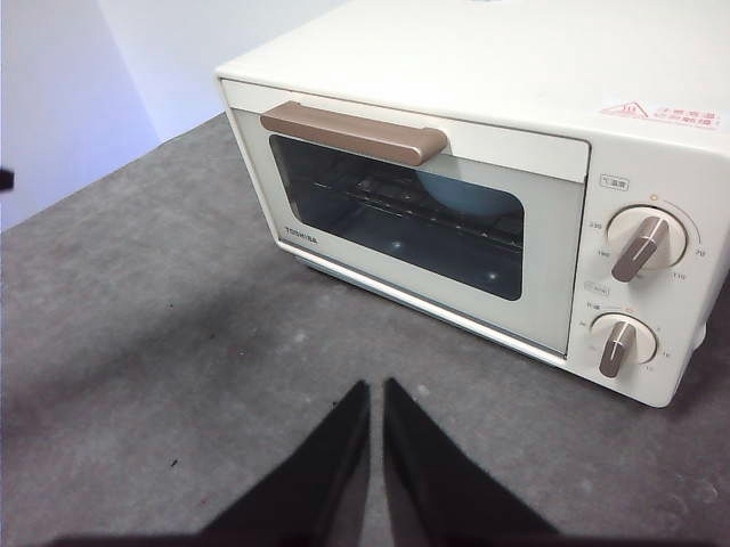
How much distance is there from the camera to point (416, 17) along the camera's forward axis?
1.342ft

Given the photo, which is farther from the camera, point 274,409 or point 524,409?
point 274,409

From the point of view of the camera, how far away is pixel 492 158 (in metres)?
0.29

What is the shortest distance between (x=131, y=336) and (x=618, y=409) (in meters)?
0.42

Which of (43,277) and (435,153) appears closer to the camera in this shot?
(435,153)

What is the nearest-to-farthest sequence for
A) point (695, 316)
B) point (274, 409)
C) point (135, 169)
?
1. point (695, 316)
2. point (274, 409)
3. point (135, 169)

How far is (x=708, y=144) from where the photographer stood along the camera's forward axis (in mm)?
214

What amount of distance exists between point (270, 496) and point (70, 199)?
0.79 m

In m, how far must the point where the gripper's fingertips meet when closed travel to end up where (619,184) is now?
0.18

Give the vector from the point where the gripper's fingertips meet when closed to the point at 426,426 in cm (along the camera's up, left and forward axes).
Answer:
(0.1, -0.9, -2.7)

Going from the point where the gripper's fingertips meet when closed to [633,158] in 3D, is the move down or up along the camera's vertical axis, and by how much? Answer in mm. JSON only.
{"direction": "up", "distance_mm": 81}

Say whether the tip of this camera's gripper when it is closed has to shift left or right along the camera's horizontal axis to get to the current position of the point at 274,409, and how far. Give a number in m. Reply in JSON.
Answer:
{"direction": "left", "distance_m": 0.079}

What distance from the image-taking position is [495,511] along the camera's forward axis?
0.230ft

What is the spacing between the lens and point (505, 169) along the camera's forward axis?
28.5 cm

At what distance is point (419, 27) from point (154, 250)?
0.39 meters

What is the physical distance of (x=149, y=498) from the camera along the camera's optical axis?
361 mm

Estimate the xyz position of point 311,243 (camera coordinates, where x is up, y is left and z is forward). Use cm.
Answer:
(2.7, 5.7, 47.5)

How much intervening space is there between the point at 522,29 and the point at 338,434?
34.2 centimetres

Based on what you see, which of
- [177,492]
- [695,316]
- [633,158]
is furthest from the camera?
[177,492]

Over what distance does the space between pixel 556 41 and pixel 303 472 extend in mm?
329

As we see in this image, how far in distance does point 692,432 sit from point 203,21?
869 mm

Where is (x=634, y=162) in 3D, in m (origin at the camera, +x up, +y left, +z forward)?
(0.050, -0.119, 0.235)

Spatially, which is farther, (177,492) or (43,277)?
(43,277)

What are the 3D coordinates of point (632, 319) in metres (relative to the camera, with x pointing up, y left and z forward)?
(-0.027, -0.145, 0.290)

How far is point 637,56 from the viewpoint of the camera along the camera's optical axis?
29.1cm

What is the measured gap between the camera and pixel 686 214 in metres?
0.23

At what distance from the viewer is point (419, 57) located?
34.3cm
